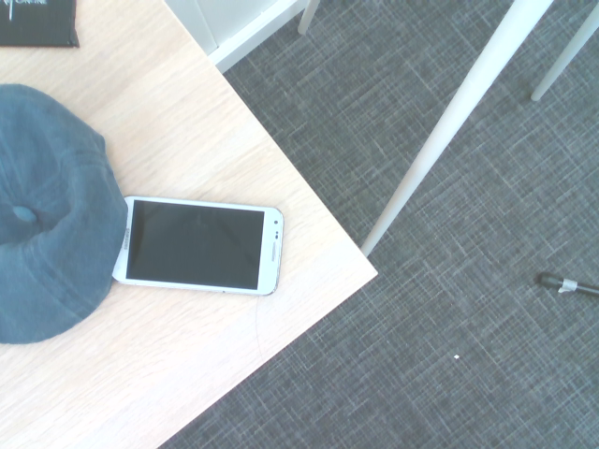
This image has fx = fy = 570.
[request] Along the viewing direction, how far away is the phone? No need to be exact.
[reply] 17 in.
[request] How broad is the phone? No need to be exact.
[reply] 3 in.
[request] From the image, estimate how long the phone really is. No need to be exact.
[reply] 5 in.
